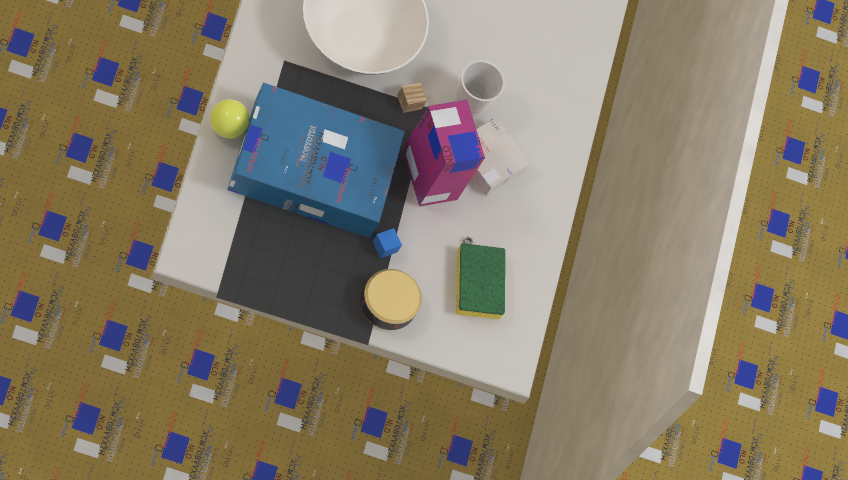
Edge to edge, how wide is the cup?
Around 0.2 ft.
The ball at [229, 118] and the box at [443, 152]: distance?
Around 1.0 ft.
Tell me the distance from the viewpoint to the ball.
Around 13.1 ft.
